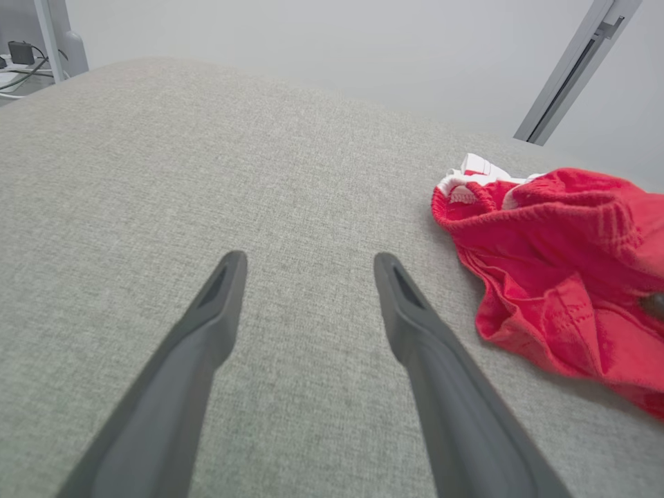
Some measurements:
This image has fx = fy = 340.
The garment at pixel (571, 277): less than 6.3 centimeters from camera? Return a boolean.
False
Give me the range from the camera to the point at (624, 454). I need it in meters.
0.143
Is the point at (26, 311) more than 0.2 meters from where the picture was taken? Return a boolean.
False
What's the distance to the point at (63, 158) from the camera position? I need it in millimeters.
204
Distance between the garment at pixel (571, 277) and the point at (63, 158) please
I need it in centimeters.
29.1
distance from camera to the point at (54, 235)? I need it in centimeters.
16.2
